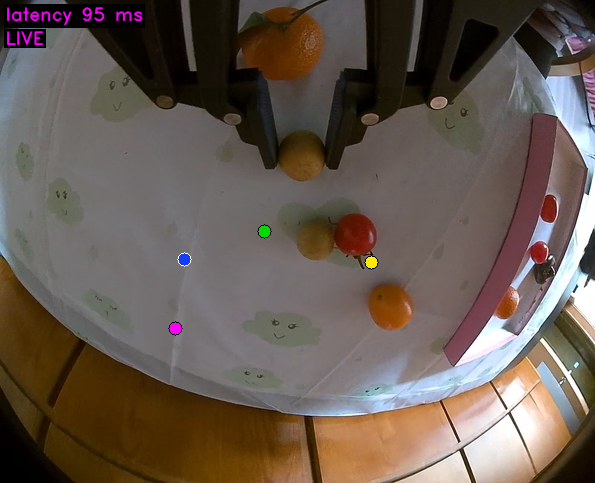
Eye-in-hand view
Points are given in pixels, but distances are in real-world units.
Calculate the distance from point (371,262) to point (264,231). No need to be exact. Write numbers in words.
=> eight centimetres
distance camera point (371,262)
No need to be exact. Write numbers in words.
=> sixteen centimetres
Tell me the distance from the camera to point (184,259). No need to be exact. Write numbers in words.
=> fifteen centimetres
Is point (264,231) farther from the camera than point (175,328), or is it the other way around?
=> point (175,328)
